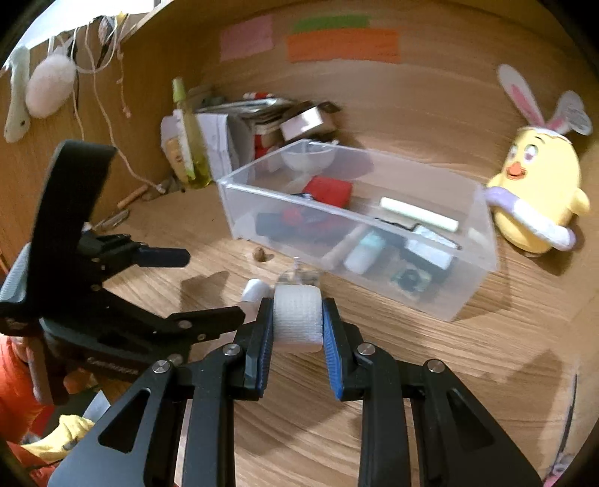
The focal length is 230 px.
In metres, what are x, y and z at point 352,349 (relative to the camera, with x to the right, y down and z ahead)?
(0.021, 0.038, 0.079)

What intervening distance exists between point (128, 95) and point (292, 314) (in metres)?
0.526

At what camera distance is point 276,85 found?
38.2 centimetres

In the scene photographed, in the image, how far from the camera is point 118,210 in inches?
15.22

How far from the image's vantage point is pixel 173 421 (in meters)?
0.050

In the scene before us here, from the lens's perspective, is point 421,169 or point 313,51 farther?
point 313,51

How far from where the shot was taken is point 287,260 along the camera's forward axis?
241mm

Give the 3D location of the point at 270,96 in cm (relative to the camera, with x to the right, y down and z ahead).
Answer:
(-5.0, -30.2, 38.5)

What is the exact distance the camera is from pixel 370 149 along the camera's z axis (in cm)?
38.3

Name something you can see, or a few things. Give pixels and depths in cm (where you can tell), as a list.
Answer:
- clear plastic bin (449, 300)
- white gauze roll (298, 322): 11.1 cm

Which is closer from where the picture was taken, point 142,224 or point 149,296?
point 149,296

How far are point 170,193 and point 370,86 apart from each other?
1.395 feet

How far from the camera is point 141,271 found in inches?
9.57

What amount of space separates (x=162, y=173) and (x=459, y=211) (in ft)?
1.919

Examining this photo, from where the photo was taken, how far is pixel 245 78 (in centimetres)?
39.8

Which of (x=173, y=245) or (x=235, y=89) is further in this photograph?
(x=235, y=89)

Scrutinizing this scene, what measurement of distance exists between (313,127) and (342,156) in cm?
8.8

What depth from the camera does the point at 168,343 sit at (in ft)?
0.321
